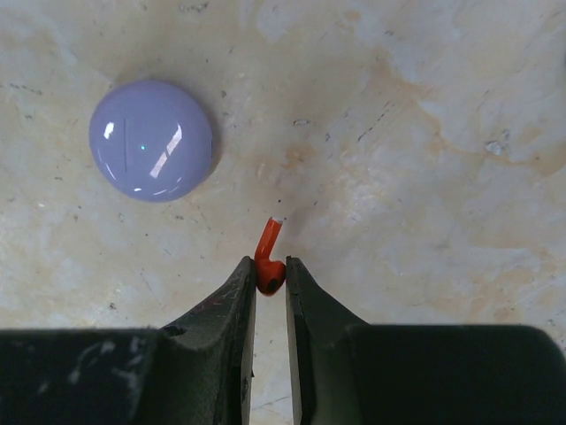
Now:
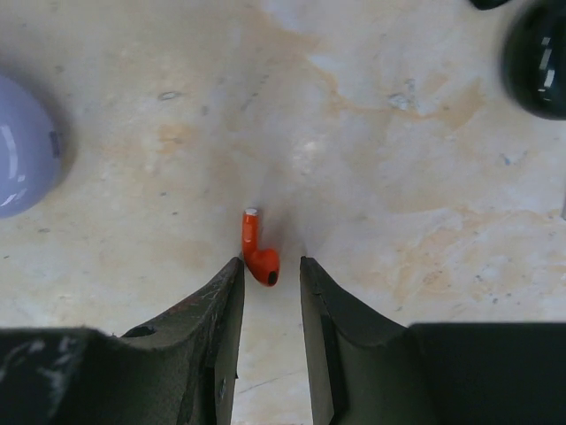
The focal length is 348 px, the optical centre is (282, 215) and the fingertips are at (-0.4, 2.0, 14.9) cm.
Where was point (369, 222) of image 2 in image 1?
[450, 251]
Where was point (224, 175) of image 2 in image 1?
[332, 192]
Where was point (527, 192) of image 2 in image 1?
out of view
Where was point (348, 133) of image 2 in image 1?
[444, 170]
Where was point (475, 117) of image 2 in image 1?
[563, 169]
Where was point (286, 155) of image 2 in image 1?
[387, 182]
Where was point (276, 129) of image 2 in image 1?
[382, 159]
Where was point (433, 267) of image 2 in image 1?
[506, 304]
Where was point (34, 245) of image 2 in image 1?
[169, 228]
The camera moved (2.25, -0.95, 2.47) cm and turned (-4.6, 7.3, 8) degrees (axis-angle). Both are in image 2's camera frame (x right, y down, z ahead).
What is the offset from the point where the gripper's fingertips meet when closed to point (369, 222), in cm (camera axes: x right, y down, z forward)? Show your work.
Match in image 1: (450, 251)
Lens distortion: small, but there's too little parallax to triangulate reliably
Depth by eye ≈ 15.2 cm
Right of the camera = (x − centre x) × depth ÷ focal length = (369 − 282) × 15.2 ÷ 348 = 3.8 cm
Down from the camera = (y − centre y) × depth ÷ focal length = (222 − 215) × 15.2 ÷ 348 = 0.3 cm
From the fingertips = (right, down, depth) − fingertips = (3.8, 0.3, 15.2) − (-0.4, 2.0, 14.9) = (4.2, -1.7, 0.3) cm
Between the fingers? maybe
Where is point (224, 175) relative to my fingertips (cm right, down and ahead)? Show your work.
Match in image 1: (332, 192)
Lens distortion: small
Without the rotation = (332, 192) rotated by (4.6, -7.3, -8) degrees = (282, 160)
Disparity in x = 282 − 224 = 58 px
Pixels from centre = 282 − 282 = 0 px
Depth = (focal length × move right − pixels from centre × move ahead) ÷ disparity = (348 × 2.25 − 0 × 2.47) ÷ 58 = (783 − 0) ÷ 58 = 783 ÷ 58 = 13.5 cm
Right of the camera = (x − centre x) × depth ÷ focal length = (224 − 282) × 13.5 ÷ 348 = -2.2 cm
Down from the camera = (y − centre y) × depth ÷ focal length = (175 − 215) × 13.5 ÷ 348 = -1.6 cm
From the fingertips = (right, down, depth) − fingertips = (-2.2, -1.6, 13.5) − (-0.4, 2.0, 14.9) = (-1.8, -3.6, -1.4) cm
Between the fingers? no
